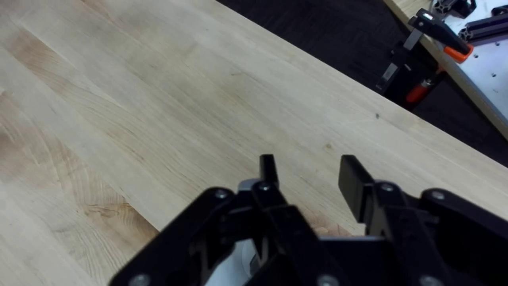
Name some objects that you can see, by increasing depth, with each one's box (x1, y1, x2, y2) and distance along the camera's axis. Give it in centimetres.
- white object: [206, 240, 254, 286], 28.3 cm
- white perforated board: [444, 0, 508, 126], 46.9 cm
- black and orange clamp: [376, 8, 473, 92], 47.5 cm

